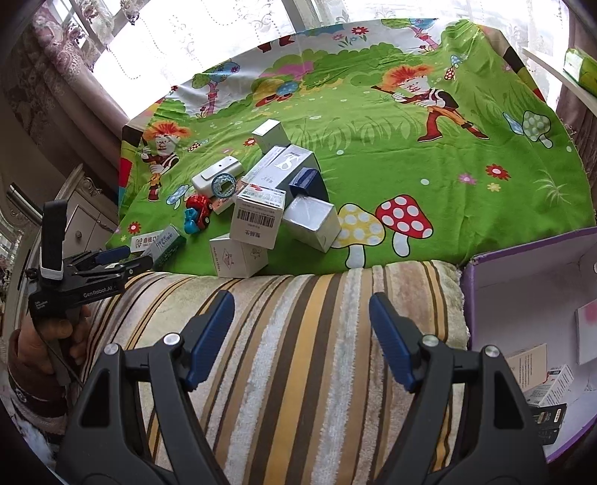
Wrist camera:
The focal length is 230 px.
depth reading for point 424,226 (centimeters): 20.4
proximity winner point 278,371 vs point 417,153: point 278,371
camera-to-point 256,148 distance (centimeters): 37.7
distance from camera to point 235,272 (centimeters): 21.5
point 406,155 depth (centimeters): 25.5
